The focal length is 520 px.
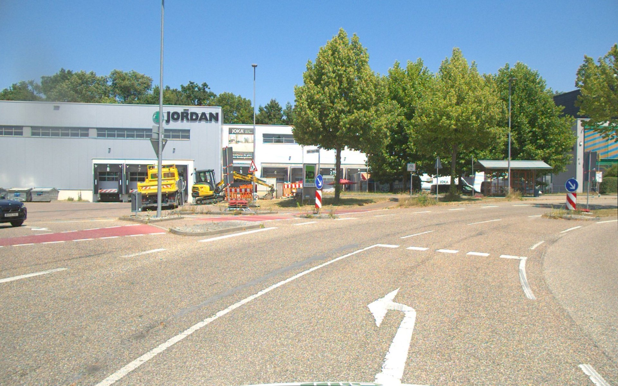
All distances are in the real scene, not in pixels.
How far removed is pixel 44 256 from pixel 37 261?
878mm

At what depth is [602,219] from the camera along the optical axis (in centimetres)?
2324

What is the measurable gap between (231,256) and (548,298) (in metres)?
6.14

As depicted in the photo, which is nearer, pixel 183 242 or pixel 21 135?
pixel 183 242

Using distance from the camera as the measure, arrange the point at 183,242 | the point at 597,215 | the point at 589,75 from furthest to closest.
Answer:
1. the point at 589,75
2. the point at 597,215
3. the point at 183,242

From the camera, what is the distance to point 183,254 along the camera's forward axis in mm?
11074

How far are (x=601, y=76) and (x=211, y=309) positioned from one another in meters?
28.7

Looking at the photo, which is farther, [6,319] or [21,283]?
[21,283]

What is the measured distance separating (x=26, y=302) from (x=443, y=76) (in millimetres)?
31183

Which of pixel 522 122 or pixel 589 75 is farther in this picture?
pixel 522 122

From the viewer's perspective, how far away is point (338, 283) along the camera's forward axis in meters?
8.27

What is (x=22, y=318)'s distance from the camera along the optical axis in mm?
5828

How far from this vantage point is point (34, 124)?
6162cm

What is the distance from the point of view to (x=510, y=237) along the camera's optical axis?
628 inches

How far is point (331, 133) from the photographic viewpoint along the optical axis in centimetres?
3302

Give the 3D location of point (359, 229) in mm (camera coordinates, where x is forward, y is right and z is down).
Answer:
(17149, 1484, 1251)

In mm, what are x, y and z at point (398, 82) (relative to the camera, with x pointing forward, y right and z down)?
(44139, 7208, -8720)

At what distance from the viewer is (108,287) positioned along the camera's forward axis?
25.1 ft

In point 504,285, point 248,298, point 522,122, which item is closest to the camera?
point 248,298

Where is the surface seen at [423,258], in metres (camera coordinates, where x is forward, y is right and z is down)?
(11.31, 2.38, 1.42)

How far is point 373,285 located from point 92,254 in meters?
6.27

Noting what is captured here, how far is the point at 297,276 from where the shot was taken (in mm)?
8747

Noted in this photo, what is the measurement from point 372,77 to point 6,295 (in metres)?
26.3
